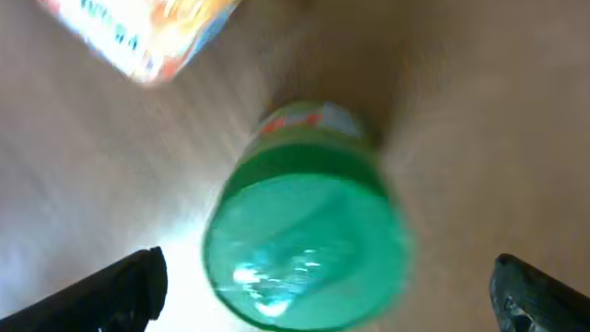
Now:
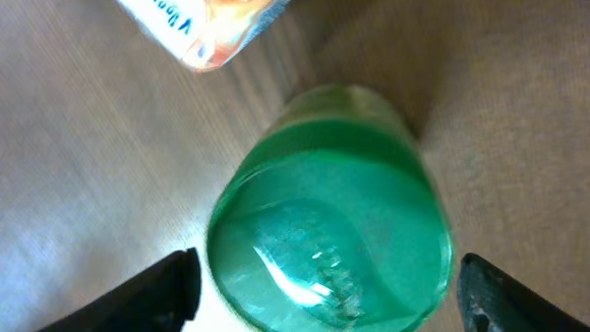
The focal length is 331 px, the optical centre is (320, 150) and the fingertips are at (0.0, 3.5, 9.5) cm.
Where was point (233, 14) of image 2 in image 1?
[178, 28]
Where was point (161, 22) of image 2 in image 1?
[109, 41]
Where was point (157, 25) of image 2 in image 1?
[105, 45]
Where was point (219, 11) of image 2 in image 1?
[164, 26]
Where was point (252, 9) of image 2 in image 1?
[196, 23]
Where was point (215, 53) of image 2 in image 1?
[164, 64]
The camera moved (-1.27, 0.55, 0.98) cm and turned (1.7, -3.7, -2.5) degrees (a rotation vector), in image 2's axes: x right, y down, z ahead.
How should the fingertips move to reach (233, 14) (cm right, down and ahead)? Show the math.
Same point in image 1: (178, 28)
Lens distortion: small
With the camera's turn undone = (178, 28) rotated by (-1.7, 3.7, 2.5) degrees = (209, 36)
Disparity in x = 209 - 233 = -24 px
Pixels from centre = 209 - 320 = -111 px
Depth = (focal length * move right - pixels from centre * move ahead) / disparity = (331 * (-1.27) - (-111) * 0.98) / (-24) = (-420.37 - (-108.78)) / (-24) = -311.59 / (-24) = 13.0 cm
Right of the camera = (x - centre x) * depth / focal length = (233 - 320) * 13.0 / 331 = -3.4 cm
Down from the camera = (y - centre y) * depth / focal length = (14 - 150) * 13.0 / 331 = -5.3 cm
Offset = (right, down, depth) - fingertips = (-3.4, -5.3, 13.0) - (0.0, 3.5, 9.5) = (-3.4, -8.8, 3.5) cm
Would the fingertips close on that exact spot? no
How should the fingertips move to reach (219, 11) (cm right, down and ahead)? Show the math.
Same point in image 1: (164, 26)
Lens distortion: small
With the camera's turn undone = (164, 26) rotated by (-1.7, 3.7, 2.5) degrees = (196, 34)
Disparity in x = 196 - 219 = -23 px
Pixels from centre = 196 - 320 = -124 px
Depth = (focal length * move right - pixels from centre * move ahead) / disparity = (331 * (-1.27) - (-124) * 0.98) / (-23) = (-420.37 - (-121.52)) / (-23) = -298.85 / (-23) = 13.0 cm
Right of the camera = (x - centre x) * depth / focal length = (219 - 320) * 13.0 / 331 = -4.0 cm
Down from the camera = (y - centre y) * depth / focal length = (11 - 150) * 13.0 / 331 = -5.5 cm
Offset = (right, down, depth) - fingertips = (-4.0, -5.5, 13.0) - (0.0, 3.5, 9.5) = (-4.0, -9.0, 3.5) cm
Would the fingertips close on that exact spot? no
